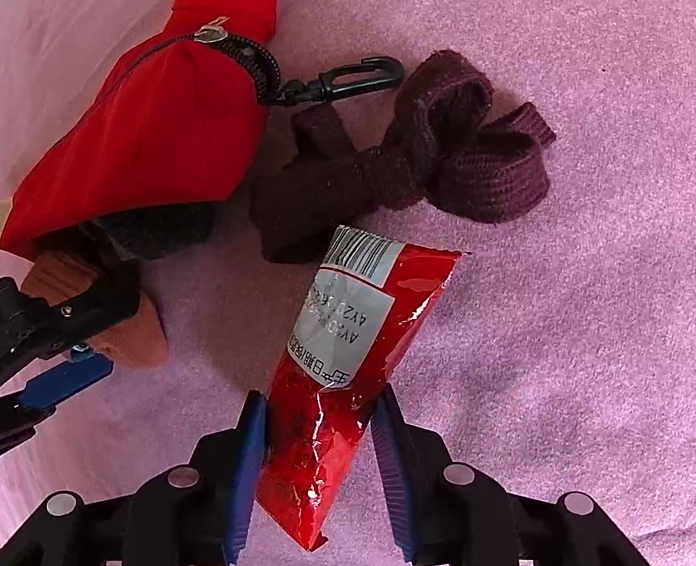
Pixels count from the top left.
So how far away from us is pixel (445, 135) in this picture? Answer in a sentence. From the viewpoint of this photo, pixel (445, 135) is 101 mm away.
Between pixel (317, 323) and pixel (13, 27), which is nearer the lens? Answer in a sentence. Measured from the camera, the closer of pixel (13, 27) and pixel (317, 323) is pixel (317, 323).
Report the depth value at pixel (440, 205). Answer in a sentence. From where the picture was taken, pixel (440, 205) is about 109 mm away.
What depth does the camera see pixel (188, 59) at? Answer in a sentence. The camera is separated from pixel (188, 59) by 105 mm.
How far apart, point to point, are pixel (445, 135) and pixel (429, 419)? Answer in a sentence. Measured point to point, pixel (445, 135) and pixel (429, 419) are 88 mm apart.
